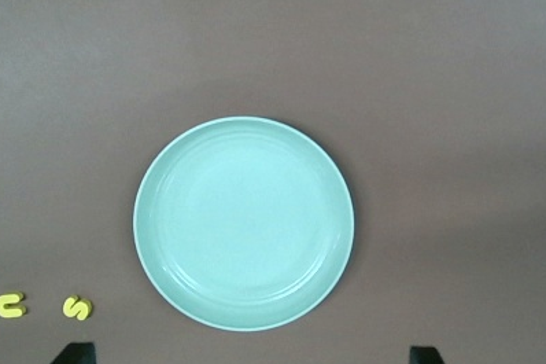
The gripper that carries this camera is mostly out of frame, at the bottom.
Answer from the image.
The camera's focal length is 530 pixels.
How far forward is the green plate at (244, 223), measured from the fingertips along where the gripper points, in cm? Roughly is fine.
Answer:
about 33 cm
Which way is the green plate at (244, 223) from the fingertips, left or right, and how far, in cm? Roughly is fine.
Answer:
3 cm left
